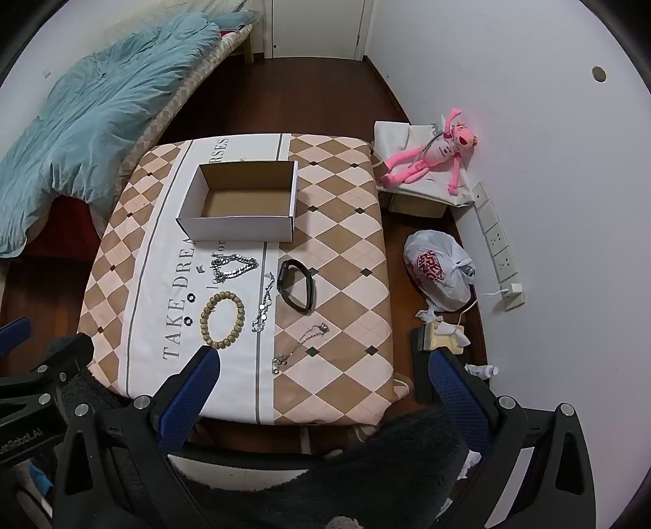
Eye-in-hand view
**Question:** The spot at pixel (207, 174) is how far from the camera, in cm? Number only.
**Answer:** 39.4

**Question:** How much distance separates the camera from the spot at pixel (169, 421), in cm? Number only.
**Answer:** 6.1

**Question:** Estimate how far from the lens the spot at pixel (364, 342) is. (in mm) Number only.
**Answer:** 349

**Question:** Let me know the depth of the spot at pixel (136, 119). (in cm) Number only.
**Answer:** 45.0

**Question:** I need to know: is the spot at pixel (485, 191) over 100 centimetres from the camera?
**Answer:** nope

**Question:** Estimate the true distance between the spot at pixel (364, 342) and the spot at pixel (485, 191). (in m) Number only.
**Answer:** 0.720

